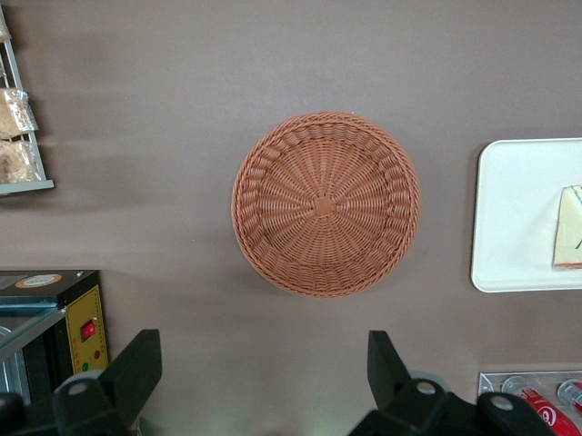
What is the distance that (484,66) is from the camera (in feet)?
1.85

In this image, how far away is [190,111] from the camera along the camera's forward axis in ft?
1.87

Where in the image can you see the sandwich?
(569, 241)

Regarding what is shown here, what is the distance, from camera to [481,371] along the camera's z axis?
667 millimetres

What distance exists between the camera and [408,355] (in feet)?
2.16

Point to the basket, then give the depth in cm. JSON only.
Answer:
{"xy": [326, 204], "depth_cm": 58.7}

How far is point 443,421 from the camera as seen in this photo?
0.315 feet

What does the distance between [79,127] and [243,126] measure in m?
0.27

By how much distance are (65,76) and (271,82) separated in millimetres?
328

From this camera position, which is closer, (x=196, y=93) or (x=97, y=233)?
(x=196, y=93)

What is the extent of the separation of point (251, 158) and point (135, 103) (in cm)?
21.9

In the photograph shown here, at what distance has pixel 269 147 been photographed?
53.8 centimetres

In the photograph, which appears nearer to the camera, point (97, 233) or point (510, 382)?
point (97, 233)

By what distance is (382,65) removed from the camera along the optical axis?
22.06 inches

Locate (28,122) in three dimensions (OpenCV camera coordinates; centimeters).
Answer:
(-40.3, -15.3, 53.4)

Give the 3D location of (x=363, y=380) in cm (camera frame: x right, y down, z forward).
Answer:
(13.3, 29.9, 66.8)

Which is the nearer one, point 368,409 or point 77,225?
point 77,225

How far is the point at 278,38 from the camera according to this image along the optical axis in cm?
55.0

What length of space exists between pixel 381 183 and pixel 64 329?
20.93 inches
